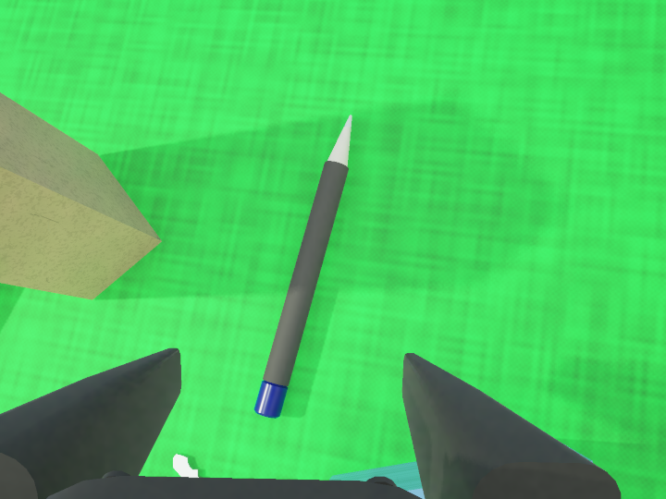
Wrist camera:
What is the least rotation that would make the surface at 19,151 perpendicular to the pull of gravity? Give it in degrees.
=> approx. 90°
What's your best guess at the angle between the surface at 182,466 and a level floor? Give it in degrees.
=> approx. 1°
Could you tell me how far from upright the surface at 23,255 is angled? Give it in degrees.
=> approx. 0°
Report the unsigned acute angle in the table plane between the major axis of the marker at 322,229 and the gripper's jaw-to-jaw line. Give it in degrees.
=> approx. 76°
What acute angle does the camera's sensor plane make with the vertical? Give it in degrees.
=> approx. 75°
